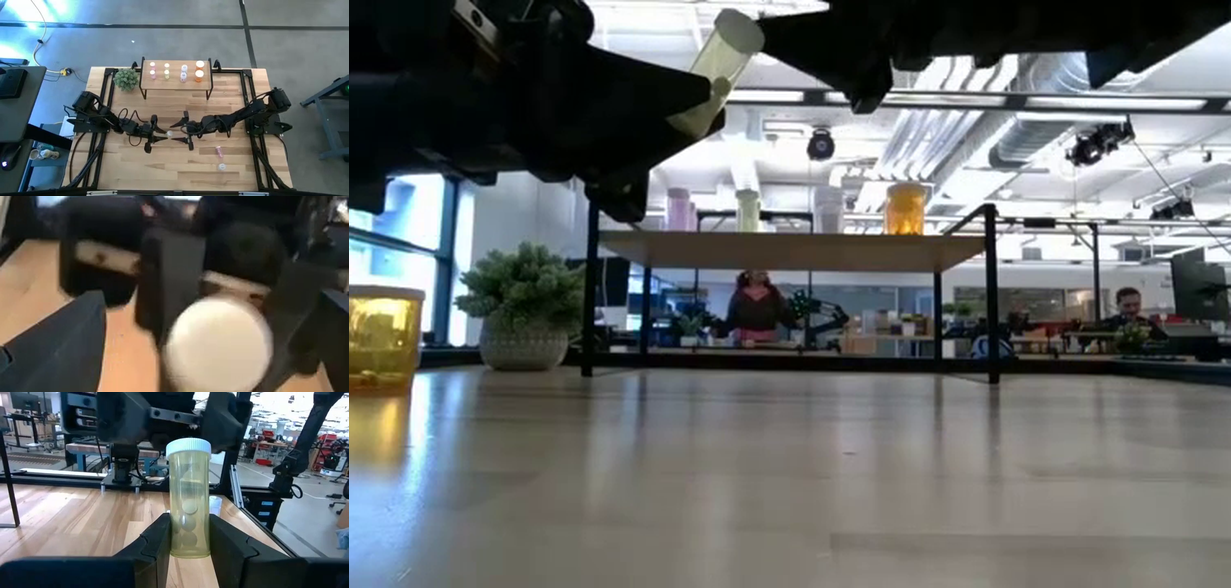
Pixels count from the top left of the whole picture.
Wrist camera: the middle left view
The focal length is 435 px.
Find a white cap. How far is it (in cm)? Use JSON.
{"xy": [216, 347], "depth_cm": 11.1}
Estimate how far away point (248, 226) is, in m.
0.21
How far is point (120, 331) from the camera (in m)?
0.41
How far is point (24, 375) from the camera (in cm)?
6.4
